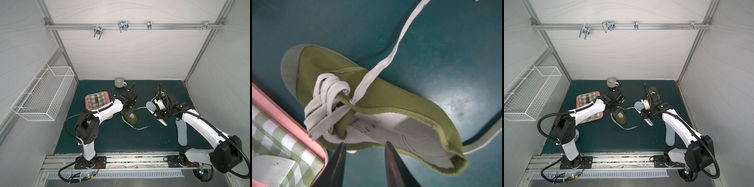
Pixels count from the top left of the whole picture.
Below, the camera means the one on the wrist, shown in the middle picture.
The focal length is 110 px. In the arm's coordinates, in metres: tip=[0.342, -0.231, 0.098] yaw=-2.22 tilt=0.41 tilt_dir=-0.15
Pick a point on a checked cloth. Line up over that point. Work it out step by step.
Checked cloth: at (265, 129)
Spot straight below the gripper: (375, 116)
Error right in the picture ≈ -0.218 m
Error up in the picture ≈ -0.035 m
Picture right, in the arm's axes = (cos(yaw), sin(yaw)) = (cos(-2.22), sin(-2.22)) = (-0.605, -0.797)
Picture up, in the arm's axes = (-sin(yaw), cos(yaw)) = (0.797, -0.605)
Move = error right × picture right + error up × picture up = -0.218 × (-0.605, -0.797) + (-0.035) × (0.797, -0.605) = (0.104, 0.195) m
Goal = tip + move = (0.342, -0.231) + (0.104, 0.195) = (0.446, -0.036) m
Length of the move = √(0.104² + 0.195²) = 0.221 m
Lined up before moving (within 0.02 m)? 0.221 ≥ 0.02, so no
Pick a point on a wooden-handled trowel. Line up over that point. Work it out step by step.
Wooden-handled trowel: at (265, 166)
Spot straight below the gripper: (375, 116)
Error right in the picture ≈ -0.220 m
Error up in the picture ≈ -0.107 m
Picture right, in the arm's axes = (cos(yaw), sin(yaw)) = (cos(-2.22), sin(-2.22)) = (-0.605, -0.797)
Picture up, in the arm's axes = (-sin(yaw), cos(yaw)) = (0.797, -0.605)
Move = error right × picture right + error up × picture up = -0.220 × (-0.605, -0.797) + (-0.107) × (0.797, -0.605) = (0.048, 0.240) m
Goal = tip + move = (0.342, -0.231) + (0.048, 0.240) = (0.390, 0.009) m
Length of the move = √(0.048² + 0.240²) = 0.245 m
Lined up before moving (within 0.02 m)? 0.245 ≥ 0.02, so no
